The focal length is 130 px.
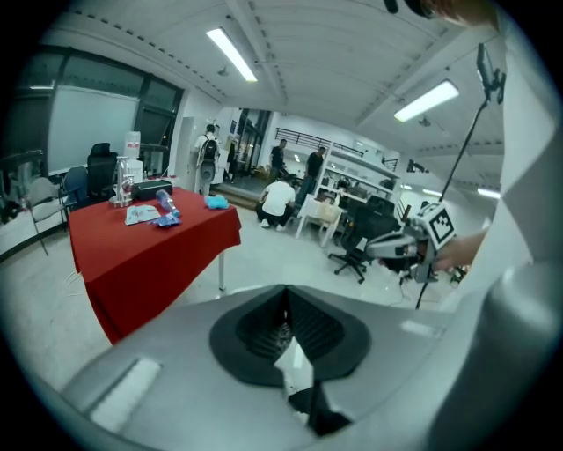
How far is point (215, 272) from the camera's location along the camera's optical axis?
123.2 centimetres

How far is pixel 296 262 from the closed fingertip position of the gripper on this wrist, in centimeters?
177.5

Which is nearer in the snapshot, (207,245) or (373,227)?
(207,245)

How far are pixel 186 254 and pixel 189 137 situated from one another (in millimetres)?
3084

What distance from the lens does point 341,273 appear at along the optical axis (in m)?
1.776

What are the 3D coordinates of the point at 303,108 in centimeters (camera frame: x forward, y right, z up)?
(283.4, 54.9, 294.3)

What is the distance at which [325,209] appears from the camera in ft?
7.141

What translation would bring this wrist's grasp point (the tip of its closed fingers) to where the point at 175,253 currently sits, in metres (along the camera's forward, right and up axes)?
(0.325, -0.430, -0.073)

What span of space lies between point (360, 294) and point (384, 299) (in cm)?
43.0

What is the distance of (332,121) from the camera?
2.833 meters

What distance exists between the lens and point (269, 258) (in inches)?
67.60

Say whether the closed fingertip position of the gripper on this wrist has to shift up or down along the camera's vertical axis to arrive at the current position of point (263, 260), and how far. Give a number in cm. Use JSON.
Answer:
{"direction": "down", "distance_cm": 44.6}

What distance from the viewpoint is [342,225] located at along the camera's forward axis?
2744 mm

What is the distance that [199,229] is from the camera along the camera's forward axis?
553 mm

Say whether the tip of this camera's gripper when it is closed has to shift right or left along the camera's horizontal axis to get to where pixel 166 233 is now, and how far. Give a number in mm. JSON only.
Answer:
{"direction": "left", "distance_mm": 445}

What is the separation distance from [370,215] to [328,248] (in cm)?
119.9

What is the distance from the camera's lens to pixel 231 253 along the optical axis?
1.596 m

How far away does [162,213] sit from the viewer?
503mm

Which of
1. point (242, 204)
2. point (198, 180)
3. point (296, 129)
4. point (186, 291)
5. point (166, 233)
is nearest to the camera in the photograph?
point (166, 233)

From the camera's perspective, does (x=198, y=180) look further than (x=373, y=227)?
Yes

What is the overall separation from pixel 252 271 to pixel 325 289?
2.917 feet

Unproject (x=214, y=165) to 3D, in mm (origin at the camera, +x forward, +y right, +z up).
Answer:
(2539, -1452, 1203)

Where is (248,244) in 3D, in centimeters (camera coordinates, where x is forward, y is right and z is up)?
(186.9, -48.5, -33.5)

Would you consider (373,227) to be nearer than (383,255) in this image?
No

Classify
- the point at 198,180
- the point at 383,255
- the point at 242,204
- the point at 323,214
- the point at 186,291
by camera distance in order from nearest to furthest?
the point at 383,255 < the point at 186,291 < the point at 323,214 < the point at 198,180 < the point at 242,204

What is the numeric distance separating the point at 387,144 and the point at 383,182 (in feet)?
3.666

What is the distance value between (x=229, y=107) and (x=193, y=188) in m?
3.019
